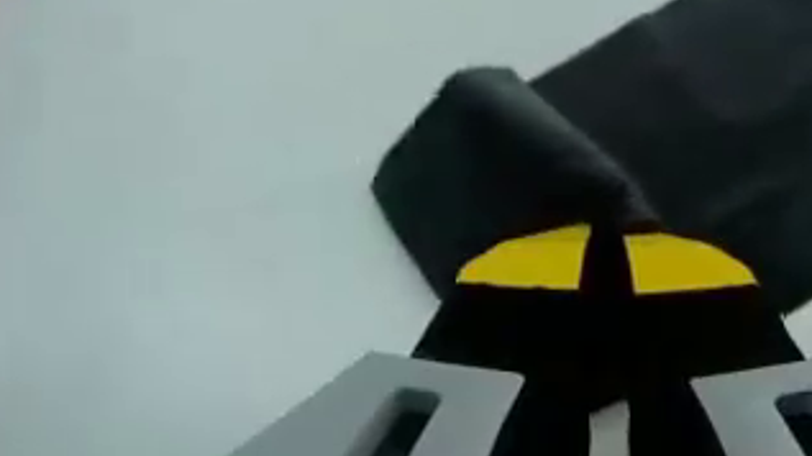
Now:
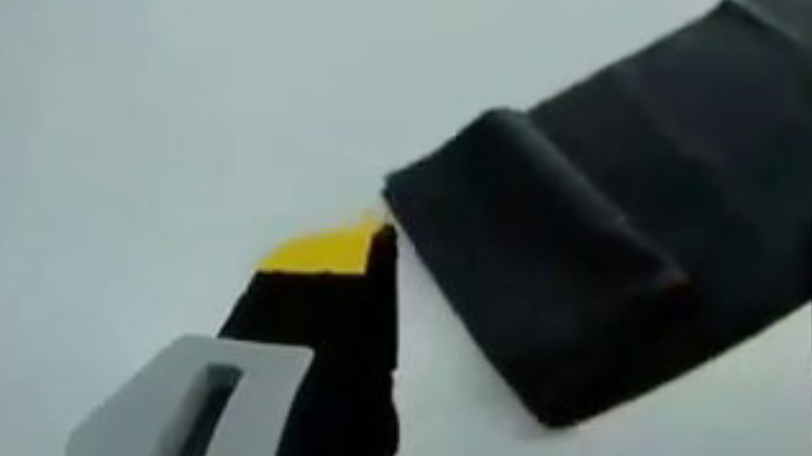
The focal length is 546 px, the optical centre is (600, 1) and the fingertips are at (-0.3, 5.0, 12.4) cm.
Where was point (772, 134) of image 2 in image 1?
[808, 89]
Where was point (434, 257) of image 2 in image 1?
[413, 236]
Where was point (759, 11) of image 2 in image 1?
out of view
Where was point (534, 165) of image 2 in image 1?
[523, 130]
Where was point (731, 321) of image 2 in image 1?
[772, 295]
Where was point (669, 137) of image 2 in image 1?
[696, 95]
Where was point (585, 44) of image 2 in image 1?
[605, 4]
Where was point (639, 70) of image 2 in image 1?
[664, 24]
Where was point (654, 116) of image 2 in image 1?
[680, 74]
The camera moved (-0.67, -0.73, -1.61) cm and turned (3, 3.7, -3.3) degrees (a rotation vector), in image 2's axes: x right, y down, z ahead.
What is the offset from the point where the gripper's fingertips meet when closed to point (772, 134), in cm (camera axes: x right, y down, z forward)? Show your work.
In image 1: (808, 89)
Lens distortion: small
Corrected for the turn = (808, 89) rotated by (-3, -3.7, 3.3) degrees = (764, 127)
Shift in x = 764 - 772 = -8 px, too small to triangulate
Depth: about 19.7 cm
Right of the camera: about 6.6 cm
Down from the camera: about 5.1 cm
Offset = (right, down, depth) - fingertips = (6.6, 5.1, 19.7) - (-0.3, 5.0, 12.4) = (6.9, 0.1, 7.3) cm
Is that point where the fingertips would close? no
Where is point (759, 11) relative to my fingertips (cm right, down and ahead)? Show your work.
In image 1: out of view, so can't triangulate
Depth: about 26.4 cm
Right of the camera: about 7.9 cm
Down from the camera: about 0.5 cm
Offset = (right, down, depth) - fingertips = (7.9, 0.5, 26.4) - (-0.3, 5.0, 12.4) = (8.2, -4.5, 14.0) cm
Is that point where the fingertips would close? no
